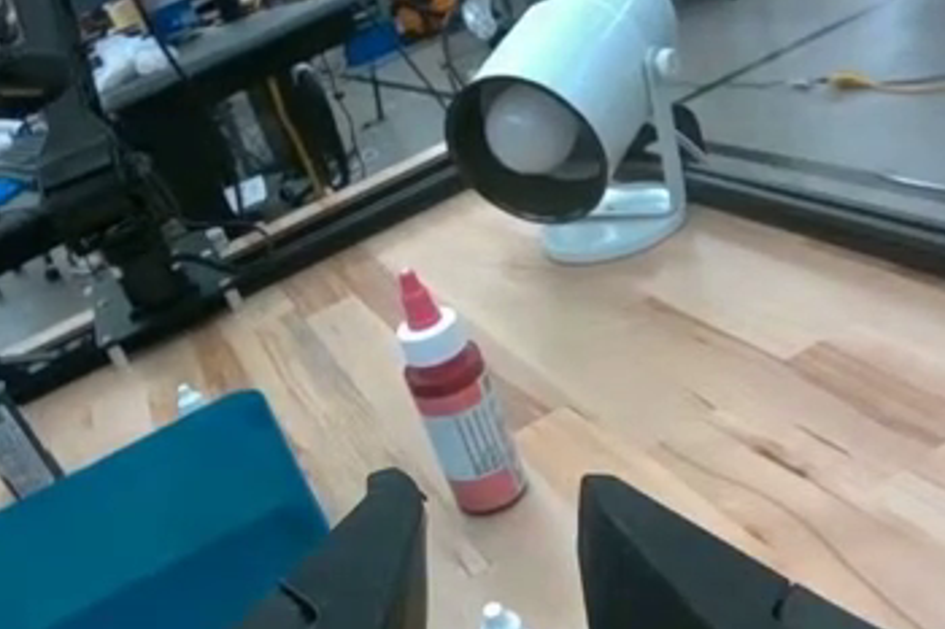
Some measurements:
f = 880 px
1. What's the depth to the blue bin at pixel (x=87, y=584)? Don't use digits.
four hundred forty-seven millimetres
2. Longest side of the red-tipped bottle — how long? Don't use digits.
one hundred eighteen millimetres
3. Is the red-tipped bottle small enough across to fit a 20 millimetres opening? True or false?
false
